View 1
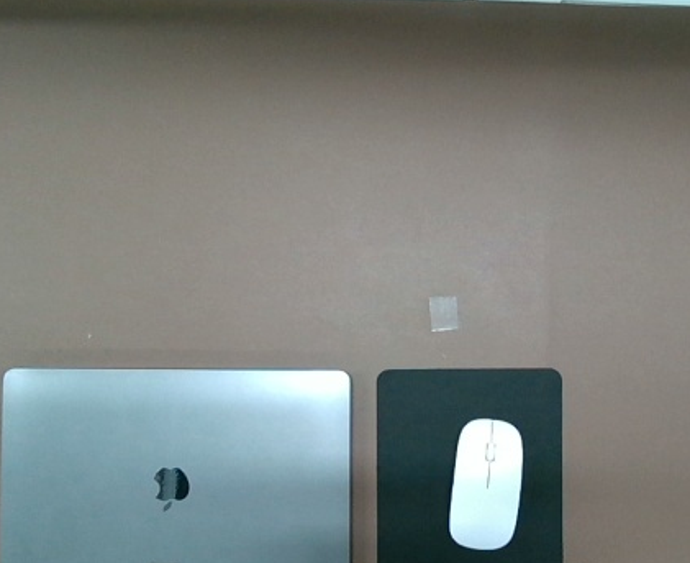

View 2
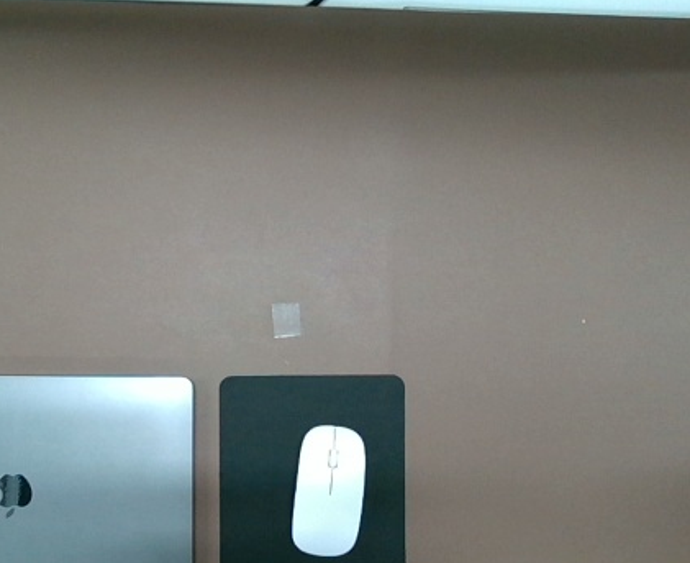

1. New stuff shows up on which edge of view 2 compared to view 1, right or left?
Right.
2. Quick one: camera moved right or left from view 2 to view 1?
Left.
